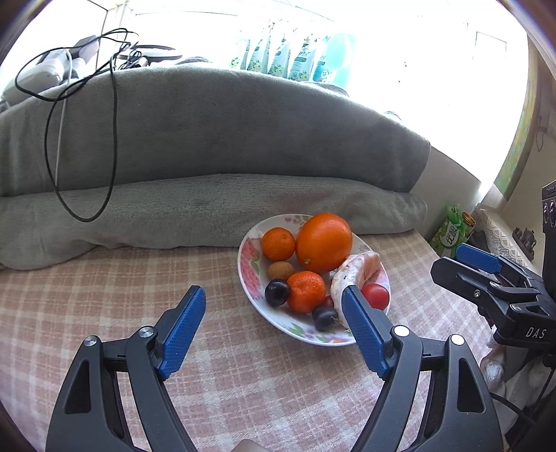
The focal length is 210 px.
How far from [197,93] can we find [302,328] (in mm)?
246

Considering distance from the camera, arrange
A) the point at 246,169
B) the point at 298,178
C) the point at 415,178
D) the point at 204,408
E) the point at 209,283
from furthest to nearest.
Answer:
the point at 415,178
the point at 298,178
the point at 246,169
the point at 209,283
the point at 204,408

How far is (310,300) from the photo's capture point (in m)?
0.187

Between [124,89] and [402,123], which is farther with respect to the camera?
[402,123]

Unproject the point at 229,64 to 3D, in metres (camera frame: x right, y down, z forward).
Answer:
(-0.123, -0.463, 0.453)

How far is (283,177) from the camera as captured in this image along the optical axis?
0.886 ft

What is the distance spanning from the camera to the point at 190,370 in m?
0.142

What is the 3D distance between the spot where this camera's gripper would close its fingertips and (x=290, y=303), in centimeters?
7.3

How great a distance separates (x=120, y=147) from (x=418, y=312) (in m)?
0.431

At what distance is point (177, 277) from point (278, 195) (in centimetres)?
15.4

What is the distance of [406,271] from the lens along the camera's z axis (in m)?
0.300

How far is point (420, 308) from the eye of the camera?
24.4 cm

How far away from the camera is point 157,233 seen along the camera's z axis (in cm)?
20.6

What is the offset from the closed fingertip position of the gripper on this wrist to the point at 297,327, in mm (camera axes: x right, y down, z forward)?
(21, 48, 41)

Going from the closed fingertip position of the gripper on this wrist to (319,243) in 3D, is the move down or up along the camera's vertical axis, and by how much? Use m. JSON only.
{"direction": "up", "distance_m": 0.022}

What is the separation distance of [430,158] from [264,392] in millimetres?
520

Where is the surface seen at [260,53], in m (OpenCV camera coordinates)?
(-0.037, -0.494, 0.441)

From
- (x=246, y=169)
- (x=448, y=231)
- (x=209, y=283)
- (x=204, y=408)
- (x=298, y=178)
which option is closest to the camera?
(x=204, y=408)

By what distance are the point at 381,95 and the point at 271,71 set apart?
94.0cm

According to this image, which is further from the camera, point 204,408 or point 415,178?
point 415,178

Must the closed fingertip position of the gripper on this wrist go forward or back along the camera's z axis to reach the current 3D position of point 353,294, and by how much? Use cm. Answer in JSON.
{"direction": "back", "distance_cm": 2.7}

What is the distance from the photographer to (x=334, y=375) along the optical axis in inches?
6.45

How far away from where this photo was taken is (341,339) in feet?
0.536

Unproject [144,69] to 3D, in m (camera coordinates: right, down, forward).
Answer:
(-0.131, -0.164, 0.139)

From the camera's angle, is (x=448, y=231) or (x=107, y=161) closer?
(x=107, y=161)

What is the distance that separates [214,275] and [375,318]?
0.181 metres

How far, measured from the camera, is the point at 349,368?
6.73 inches
